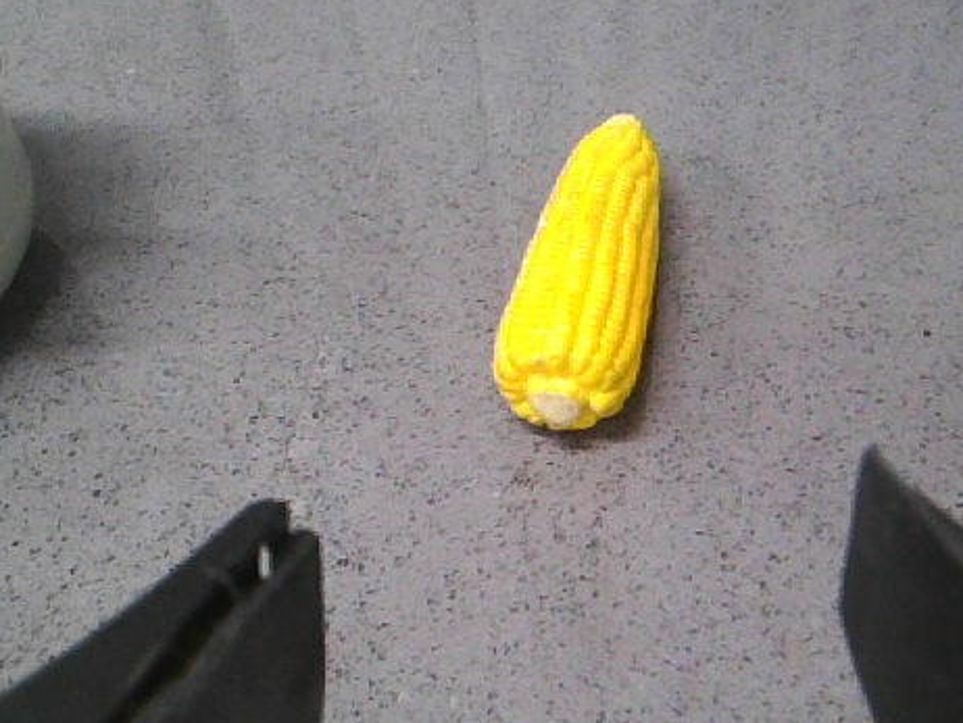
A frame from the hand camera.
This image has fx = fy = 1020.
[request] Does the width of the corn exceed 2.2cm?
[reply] yes
